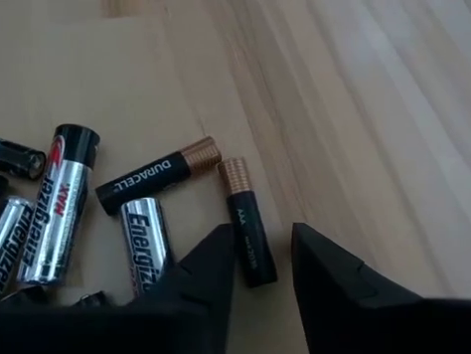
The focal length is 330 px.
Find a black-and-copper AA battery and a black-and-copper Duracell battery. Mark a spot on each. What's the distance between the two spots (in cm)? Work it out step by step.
Black-and-copper AA battery: at (251, 244), depth: about 10.2 cm
Black-and-copper Duracell battery: at (192, 160), depth: about 10.9 cm
Difference in the image plane: about 3.3 cm
Depth difference = 10.9 - 10.2 = 0.7 cm
Total distance = sqrt(difference in the image plane^2 + depth difference^2) = sqrt(3.3^2 + 0.7^2) = 3.4 cm
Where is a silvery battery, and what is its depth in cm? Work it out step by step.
Location: (152, 262)
Opposite edges: (128, 249), (167, 242)
Apparent size = sqrt((167 - 128)^2 + (249 - 242)^2) = 40 px
True size: about 1.1 cm
Depth = focal length * true size / apparent size = 330 * 1.1 / 40 = 9.1 cm
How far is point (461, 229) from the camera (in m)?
0.124
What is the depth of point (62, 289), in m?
0.098
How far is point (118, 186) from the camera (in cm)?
10.2
